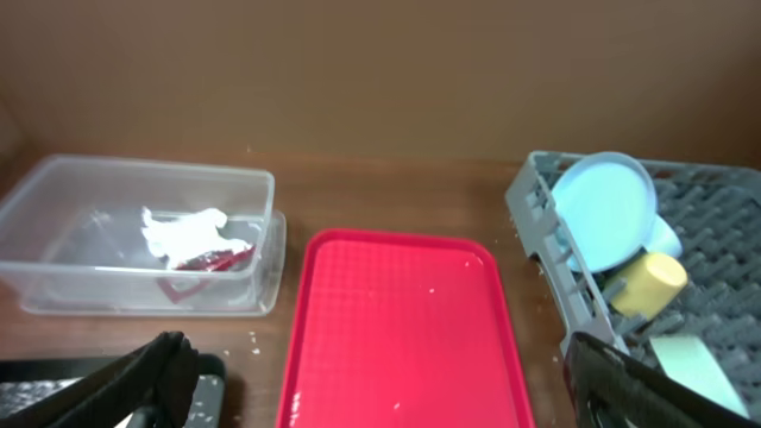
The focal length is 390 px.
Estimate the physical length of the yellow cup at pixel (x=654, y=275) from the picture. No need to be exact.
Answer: 0.10 m or so.
